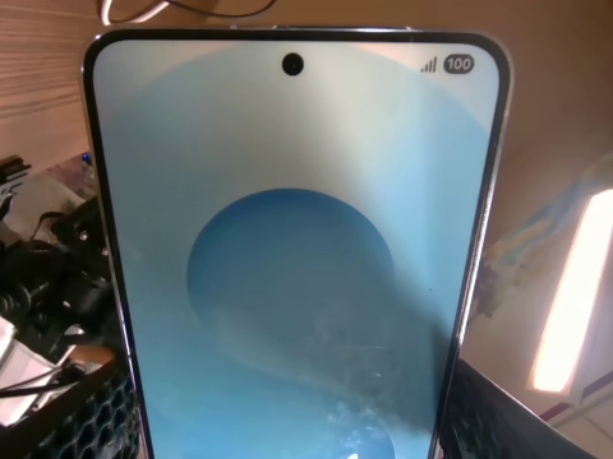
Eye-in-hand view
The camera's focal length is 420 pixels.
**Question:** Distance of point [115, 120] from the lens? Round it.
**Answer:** 0.07 m

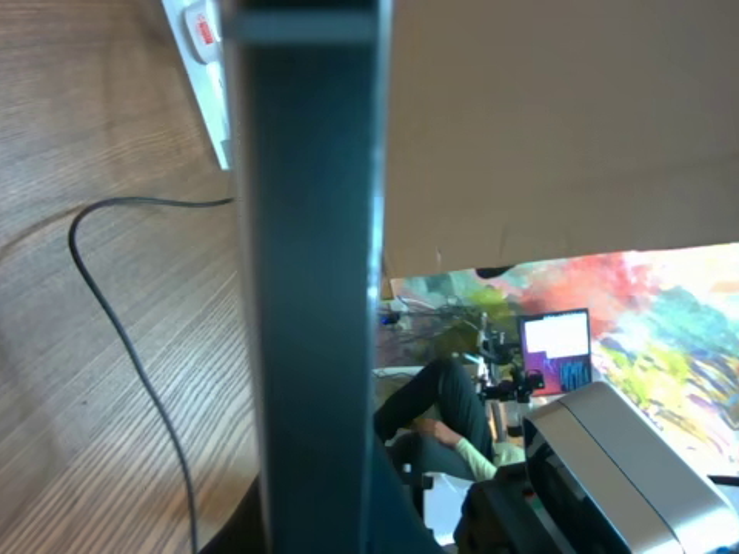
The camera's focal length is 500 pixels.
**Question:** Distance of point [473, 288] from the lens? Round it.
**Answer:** 2.58 m

